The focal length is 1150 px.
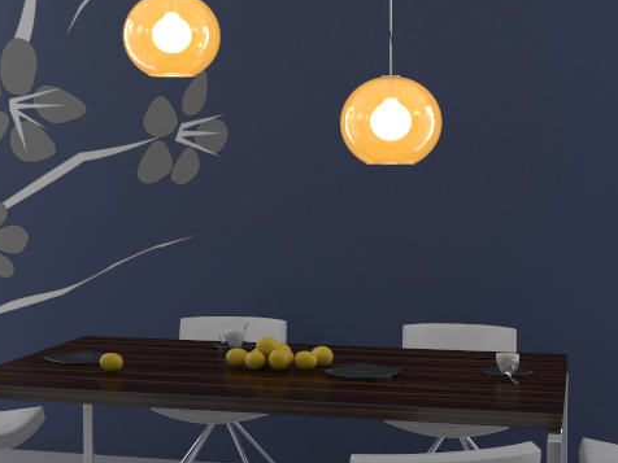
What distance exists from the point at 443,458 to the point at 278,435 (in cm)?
305

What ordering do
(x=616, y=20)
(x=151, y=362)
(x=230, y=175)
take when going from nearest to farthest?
(x=151, y=362) → (x=616, y=20) → (x=230, y=175)

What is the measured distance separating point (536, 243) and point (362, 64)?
121 cm

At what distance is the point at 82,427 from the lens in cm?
608

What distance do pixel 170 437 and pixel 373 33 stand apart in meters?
2.31

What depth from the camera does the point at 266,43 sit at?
226 inches

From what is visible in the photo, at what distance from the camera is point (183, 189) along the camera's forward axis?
5.87 meters

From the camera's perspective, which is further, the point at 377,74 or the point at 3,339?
the point at 3,339

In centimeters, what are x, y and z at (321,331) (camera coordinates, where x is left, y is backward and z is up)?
(-6, -574, -50)

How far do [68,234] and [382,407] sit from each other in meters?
2.94

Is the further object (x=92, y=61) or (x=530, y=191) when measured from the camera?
(x=92, y=61)

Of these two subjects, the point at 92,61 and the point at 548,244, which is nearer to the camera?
the point at 548,244

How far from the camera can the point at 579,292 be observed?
214 inches

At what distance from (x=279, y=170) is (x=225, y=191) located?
305mm

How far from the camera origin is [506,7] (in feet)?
17.9

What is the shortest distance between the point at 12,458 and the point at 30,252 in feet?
3.54

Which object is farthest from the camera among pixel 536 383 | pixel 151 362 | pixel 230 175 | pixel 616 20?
pixel 230 175

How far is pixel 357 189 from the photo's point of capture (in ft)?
18.6

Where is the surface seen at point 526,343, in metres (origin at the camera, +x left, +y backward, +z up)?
(-1.04, -5.51, -0.53)

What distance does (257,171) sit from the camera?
18.9ft

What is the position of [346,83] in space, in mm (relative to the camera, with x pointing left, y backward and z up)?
(-181, -5646, 727)

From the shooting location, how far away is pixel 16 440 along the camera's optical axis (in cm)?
453

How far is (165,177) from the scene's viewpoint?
5.89 m
